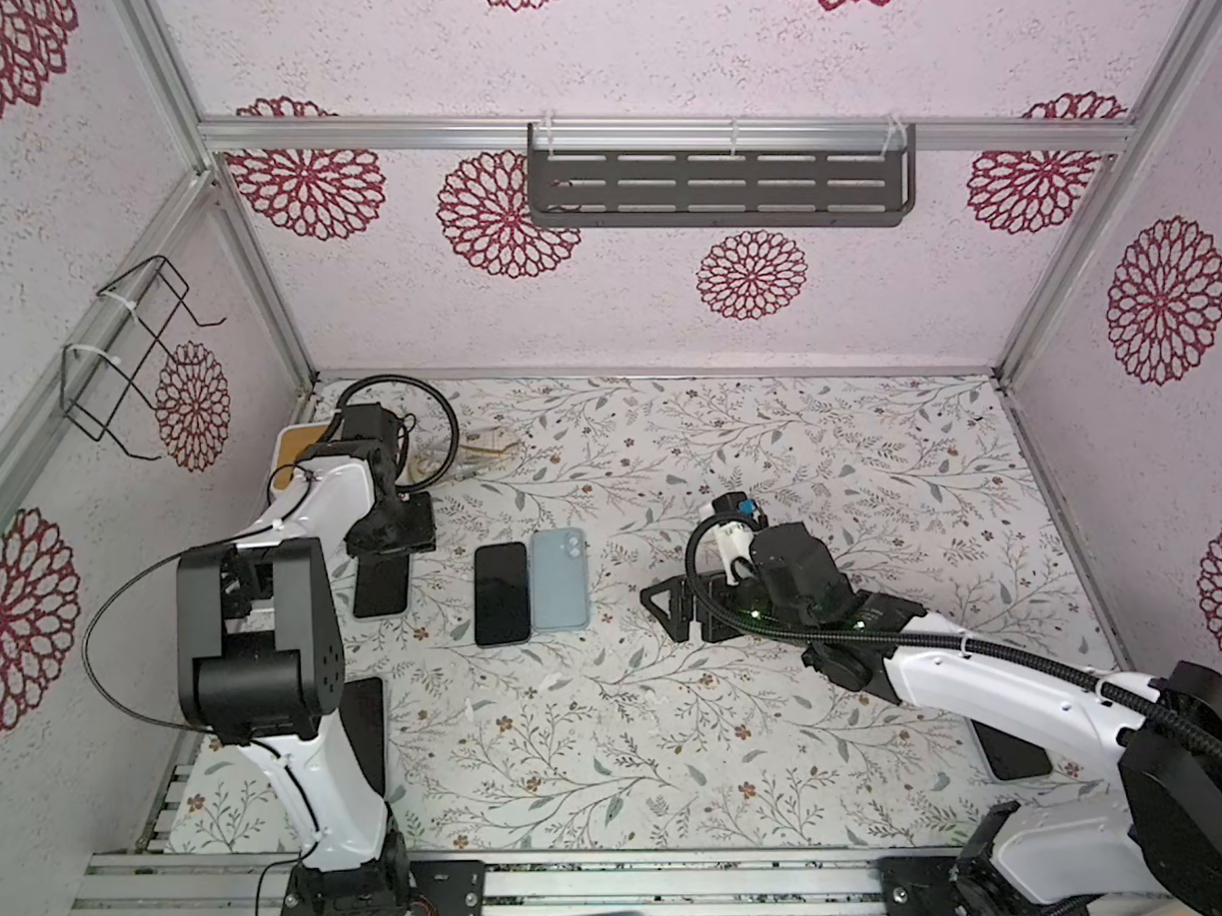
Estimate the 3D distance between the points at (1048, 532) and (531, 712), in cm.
75.3
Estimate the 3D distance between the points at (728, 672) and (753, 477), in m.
0.309
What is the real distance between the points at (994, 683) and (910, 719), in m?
0.394
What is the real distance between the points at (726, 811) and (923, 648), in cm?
36.2
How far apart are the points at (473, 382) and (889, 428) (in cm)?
67.5
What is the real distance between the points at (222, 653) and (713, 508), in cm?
46.1
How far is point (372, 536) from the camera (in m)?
0.837
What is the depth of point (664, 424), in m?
1.174
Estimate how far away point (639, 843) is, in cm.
79.6
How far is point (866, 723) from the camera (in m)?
0.880
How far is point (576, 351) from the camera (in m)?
1.254
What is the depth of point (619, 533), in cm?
104.4
